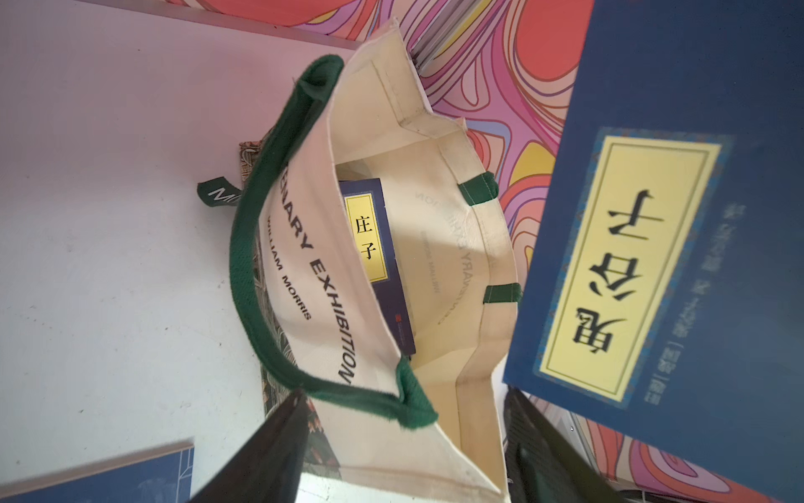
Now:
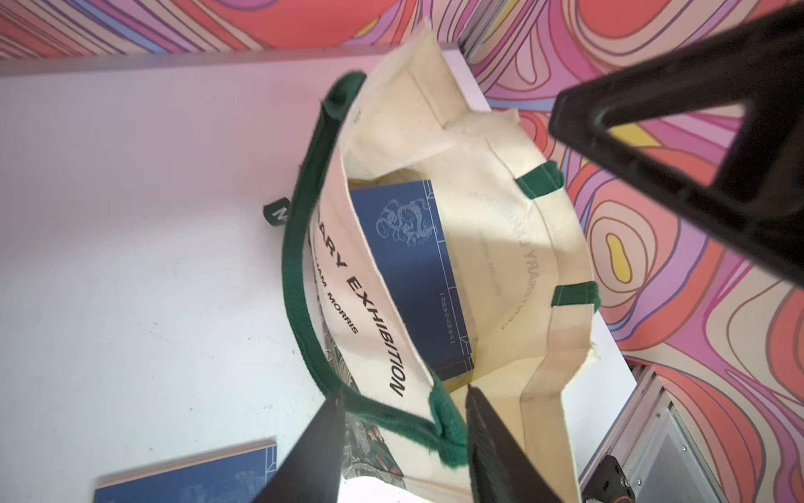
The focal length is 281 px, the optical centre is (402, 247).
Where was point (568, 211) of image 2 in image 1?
[500, 220]
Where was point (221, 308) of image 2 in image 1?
[133, 293]
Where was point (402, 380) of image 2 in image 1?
[352, 367]
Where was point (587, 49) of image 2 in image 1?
[520, 84]
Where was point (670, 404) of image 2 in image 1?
hidden
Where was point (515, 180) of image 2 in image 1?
[458, 186]
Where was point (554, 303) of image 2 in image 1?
[485, 301]
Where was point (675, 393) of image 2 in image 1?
hidden
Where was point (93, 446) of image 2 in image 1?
out of view
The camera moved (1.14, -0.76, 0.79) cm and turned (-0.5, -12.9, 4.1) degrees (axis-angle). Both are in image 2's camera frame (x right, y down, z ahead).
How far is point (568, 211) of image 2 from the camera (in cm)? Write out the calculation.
Match in image 1: (500, 220)
Lens distortion: small
Corrected for the turn = (500, 220) rotated by (0.5, 12.9, -4.1) degrees = (576, 204)
Parallax in x = 576 - 568 = 8 px, too small to triangulate
Depth ≈ 30.8 cm
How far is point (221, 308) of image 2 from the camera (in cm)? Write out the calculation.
Match in image 1: (133, 293)
Lens distortion: small
Corrected for the turn = (133, 293) rotated by (0.5, 12.9, -4.1) degrees = (237, 297)
Parallax in x = 237 - 221 = 16 px
Pixels from centre = 237 - 402 = -165 px
Depth = (focal length × move right - pixels from centre × move ahead) / parallax = (281 × 1.14 - (-165) × 0.79) / 16 = (320.34 - (-130.35)) / 16 = 450.69 / 16 = 28.2 cm
